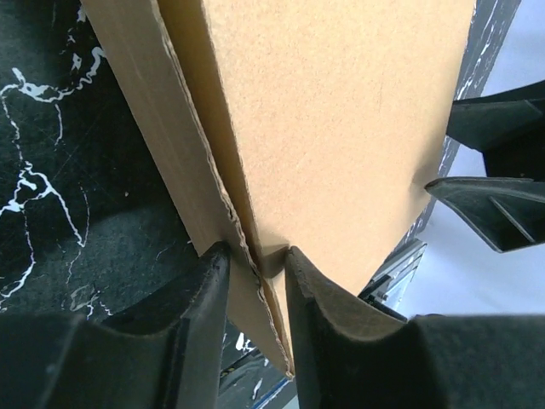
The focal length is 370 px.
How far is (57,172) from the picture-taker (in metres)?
0.12

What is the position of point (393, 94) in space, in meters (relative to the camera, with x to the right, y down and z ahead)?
(0.056, -0.051, 0.171)

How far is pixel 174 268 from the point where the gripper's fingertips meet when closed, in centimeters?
6.4

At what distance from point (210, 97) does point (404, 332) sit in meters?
0.08

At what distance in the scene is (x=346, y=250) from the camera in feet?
0.64

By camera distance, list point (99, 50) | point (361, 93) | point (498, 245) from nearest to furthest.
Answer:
point (99, 50), point (361, 93), point (498, 245)

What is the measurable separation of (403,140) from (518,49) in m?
0.57

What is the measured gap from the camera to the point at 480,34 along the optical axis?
0.47m

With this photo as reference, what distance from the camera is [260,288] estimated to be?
0.14m

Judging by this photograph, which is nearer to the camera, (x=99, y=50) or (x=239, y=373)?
(x=99, y=50)

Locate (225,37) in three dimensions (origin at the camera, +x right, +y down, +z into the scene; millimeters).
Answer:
(-11, -40, 89)

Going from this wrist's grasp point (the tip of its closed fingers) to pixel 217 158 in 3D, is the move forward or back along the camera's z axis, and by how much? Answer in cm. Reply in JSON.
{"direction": "back", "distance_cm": 3.7}

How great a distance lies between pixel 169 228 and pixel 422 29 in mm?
153

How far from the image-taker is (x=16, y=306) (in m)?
0.13

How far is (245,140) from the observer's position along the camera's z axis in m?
0.11

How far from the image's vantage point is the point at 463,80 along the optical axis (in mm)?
500

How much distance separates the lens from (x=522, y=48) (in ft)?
1.99

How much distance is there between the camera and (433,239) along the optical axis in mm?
743

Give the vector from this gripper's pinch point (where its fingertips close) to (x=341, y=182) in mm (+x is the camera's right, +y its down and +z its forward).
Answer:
(37, -29, 12)

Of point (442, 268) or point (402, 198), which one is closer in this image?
point (402, 198)

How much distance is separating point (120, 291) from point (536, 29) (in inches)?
28.42

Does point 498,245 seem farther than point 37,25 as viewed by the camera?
Yes

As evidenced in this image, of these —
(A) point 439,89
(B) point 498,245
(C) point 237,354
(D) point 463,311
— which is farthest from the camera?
(D) point 463,311

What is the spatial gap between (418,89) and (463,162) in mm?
547

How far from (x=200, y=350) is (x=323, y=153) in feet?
0.29

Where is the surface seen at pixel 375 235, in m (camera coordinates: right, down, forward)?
(0.061, 0.019, 0.222)

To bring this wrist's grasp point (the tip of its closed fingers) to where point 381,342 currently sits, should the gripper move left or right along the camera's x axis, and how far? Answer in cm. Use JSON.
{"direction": "right", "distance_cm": 1.9}
